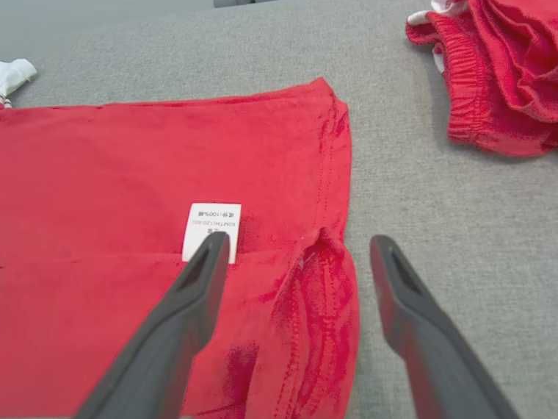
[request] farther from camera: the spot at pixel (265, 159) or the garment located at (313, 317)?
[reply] the spot at pixel (265, 159)
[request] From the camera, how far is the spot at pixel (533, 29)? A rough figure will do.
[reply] approximately 161 mm
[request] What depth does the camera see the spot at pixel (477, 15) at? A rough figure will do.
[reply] approximately 192 mm
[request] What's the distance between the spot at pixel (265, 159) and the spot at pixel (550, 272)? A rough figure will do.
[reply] approximately 163 mm
